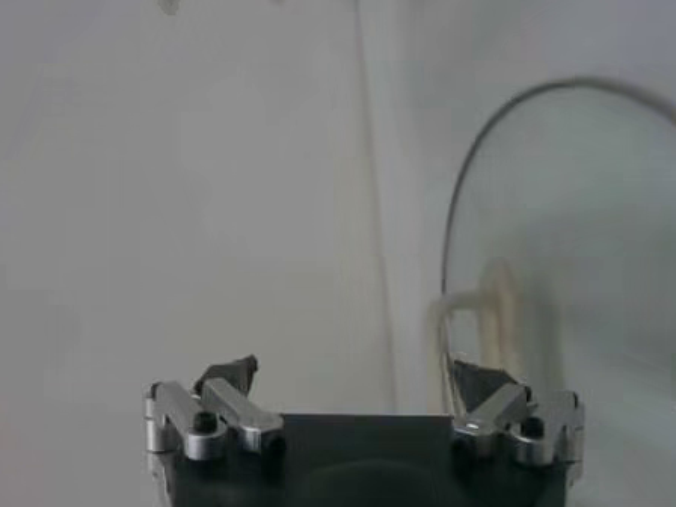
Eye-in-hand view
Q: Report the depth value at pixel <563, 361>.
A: ~0.269 m
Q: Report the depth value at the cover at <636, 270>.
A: ~0.213 m
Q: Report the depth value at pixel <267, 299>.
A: ~0.583 m
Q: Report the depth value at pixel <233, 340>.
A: ~0.577 m
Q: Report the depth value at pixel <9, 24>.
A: ~0.536 m
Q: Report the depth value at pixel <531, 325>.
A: ~0.296 m
